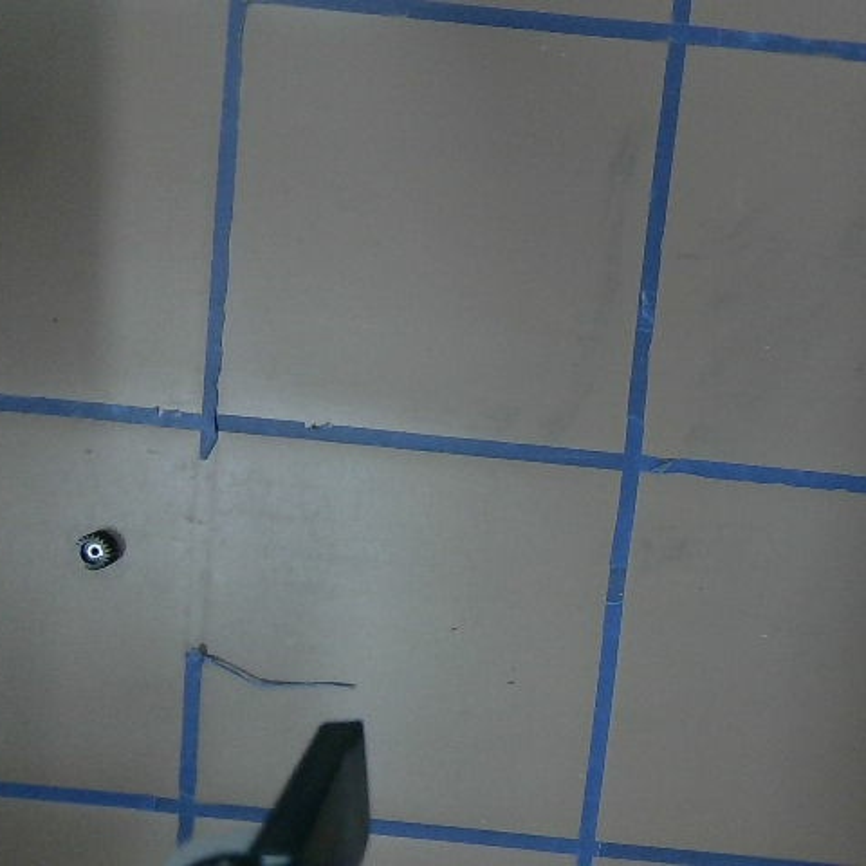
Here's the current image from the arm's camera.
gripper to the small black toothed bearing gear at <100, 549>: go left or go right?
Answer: left
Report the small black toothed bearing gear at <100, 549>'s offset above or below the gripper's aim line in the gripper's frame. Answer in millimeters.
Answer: down 47
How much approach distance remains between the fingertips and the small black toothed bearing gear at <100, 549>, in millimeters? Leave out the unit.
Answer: 326
